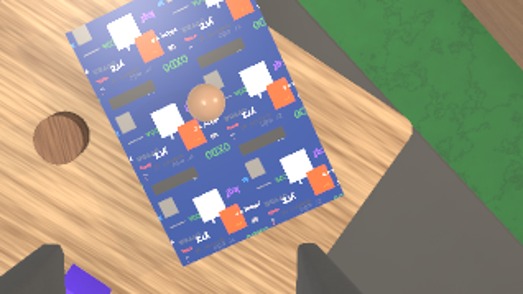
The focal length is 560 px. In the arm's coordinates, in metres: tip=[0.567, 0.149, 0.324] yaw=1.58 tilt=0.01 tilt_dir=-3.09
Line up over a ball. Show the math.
Ball: pixel (206, 102)
Going straight down, the gripper lands at: (207, 115)
Gap right in the image ≈ 0.000 m
Gap up in the image ≈ 0.008 m
Image right, in the arm's axes = (cos(yaw), sin(yaw)) = (cos(1.58), sin(1.58)) = (-0.009, 1.000)
Image up, in the arm's axes = (-sin(yaw), cos(yaw)) = (-1.000, -0.009)
Move = gap right · image right + gap up · image up = 0.000 · (-0.009, 1.000) + 0.008 · (-1.000, -0.009) = (-0.008, 0.000) m
Goal = tip + move = (0.567, 0.149) + (-0.008, 0.000) = (0.559, 0.149) m
Length of the move = √((-0.008)² + 0.000²) = 0.008 m
Lined up already (within 0.02 m)? 0.008 < 0.02, so yes
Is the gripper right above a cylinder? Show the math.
Cylinder: pixel (61, 137)
Going straight down, the gripper lands at: (207, 115)
Gap right in the image ≈ -0.105 m
Gap up in the image ≈ -0.019 m
Image right, in the arm's axes = (cos(yaw), sin(yaw)) = (cos(1.58), sin(1.58)) = (-0.009, 1.000)
Image up, in the arm's axes = (-sin(yaw), cos(yaw)) = (-1.000, -0.009)
Move = gap right · image right + gap up · image up = -0.105 · (-0.009, 1.000) + (-0.019) · (-1.000, -0.009) = (0.020, -0.105) m
Goal = tip + move = (0.567, 0.149) + (0.020, -0.105) = (0.587, 0.044) m
Length of the move = √(0.020² + (-0.105)²) = 0.107 m
Lined up (within 0.02 m)? 0.107 ≥ 0.02, so no
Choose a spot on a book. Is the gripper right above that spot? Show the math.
Book: pixel (191, 156)
Going straight down, the gripper lands at: (207, 115)
Gap right in the image ≈ -0.012 m
Gap up in the image ≈ -0.035 m
Image right, in the arm's axes = (cos(yaw), sin(yaw)) = (cos(1.58), sin(1.58)) = (-0.009, 1.000)
Image up, in the arm's axes = (-sin(yaw), cos(yaw)) = (-1.000, -0.009)
Move = gap right · image right + gap up · image up = -0.012 · (-0.009, 1.000) + (-0.035) · (-1.000, -0.009) = (0.035, -0.012) m
Goal = tip + move = (0.567, 0.149) + (0.035, -0.012) = (0.602, 0.137) m
Length of the move = √(0.035² + (-0.012)²) = 0.037 m
Lined up (within 0.02 m)? 0.037 ≥ 0.02, so no
